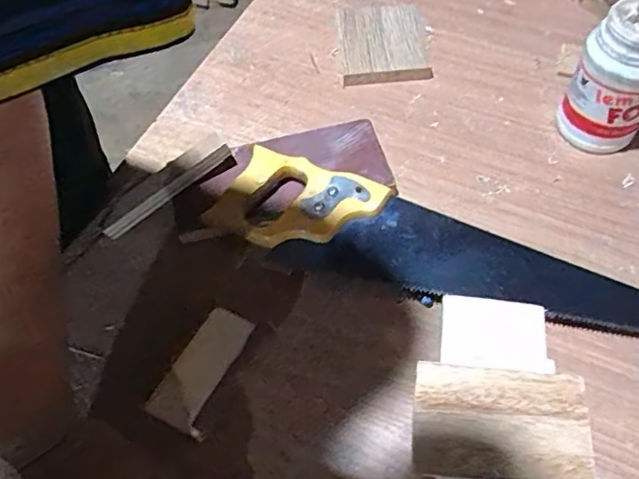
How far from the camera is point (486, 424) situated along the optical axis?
1.252ft

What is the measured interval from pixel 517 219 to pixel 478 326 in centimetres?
15.0

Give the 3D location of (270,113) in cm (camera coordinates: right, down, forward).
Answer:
(-5.2, -13.4, 61.8)

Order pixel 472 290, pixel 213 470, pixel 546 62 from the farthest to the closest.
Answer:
pixel 546 62
pixel 472 290
pixel 213 470

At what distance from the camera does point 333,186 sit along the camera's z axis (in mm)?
513

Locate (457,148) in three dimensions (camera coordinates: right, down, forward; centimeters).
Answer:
(14.1, -9.3, 58.3)

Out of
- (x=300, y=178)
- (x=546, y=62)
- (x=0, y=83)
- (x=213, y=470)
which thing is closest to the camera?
(x=0, y=83)

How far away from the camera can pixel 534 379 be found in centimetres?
39.7

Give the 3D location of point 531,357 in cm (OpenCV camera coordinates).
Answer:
(15.6, 8.6, 41.3)

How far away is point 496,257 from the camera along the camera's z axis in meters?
0.494

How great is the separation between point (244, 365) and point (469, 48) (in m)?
0.449

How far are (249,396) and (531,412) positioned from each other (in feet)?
0.705

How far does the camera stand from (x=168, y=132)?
609 millimetres

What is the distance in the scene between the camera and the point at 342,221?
49.8cm

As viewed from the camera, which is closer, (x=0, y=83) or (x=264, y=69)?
(x=0, y=83)

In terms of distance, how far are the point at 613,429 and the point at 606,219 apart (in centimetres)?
19.9

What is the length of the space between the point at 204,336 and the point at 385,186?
0.673 feet

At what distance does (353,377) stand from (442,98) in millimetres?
322

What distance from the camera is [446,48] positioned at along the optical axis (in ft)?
2.183

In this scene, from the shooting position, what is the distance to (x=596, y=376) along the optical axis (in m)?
0.453

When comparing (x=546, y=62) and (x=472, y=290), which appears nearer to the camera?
(x=472, y=290)

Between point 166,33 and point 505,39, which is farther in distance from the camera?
point 505,39

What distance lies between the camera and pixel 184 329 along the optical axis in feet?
1.685
